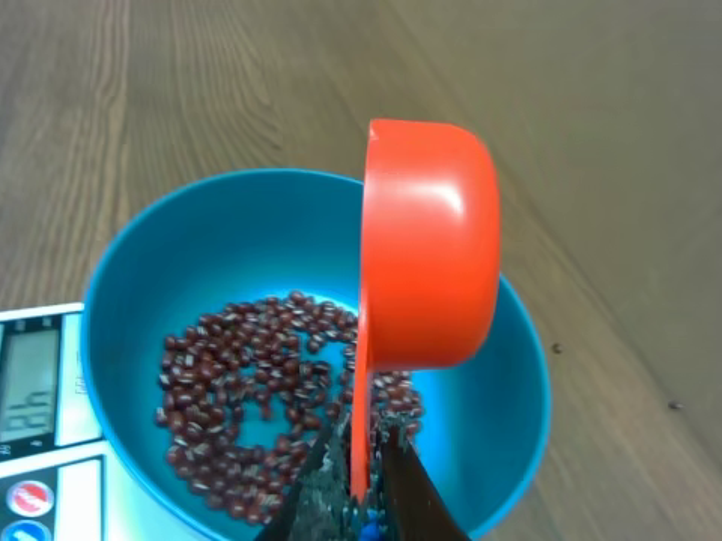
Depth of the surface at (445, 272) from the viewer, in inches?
3.8 in
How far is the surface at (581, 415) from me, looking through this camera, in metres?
0.321 m
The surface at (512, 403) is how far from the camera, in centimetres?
19.3 cm
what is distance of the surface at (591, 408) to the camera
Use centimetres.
32.8 cm
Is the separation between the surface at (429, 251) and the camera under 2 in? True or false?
False
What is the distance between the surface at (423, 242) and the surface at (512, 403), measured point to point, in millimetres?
122 mm
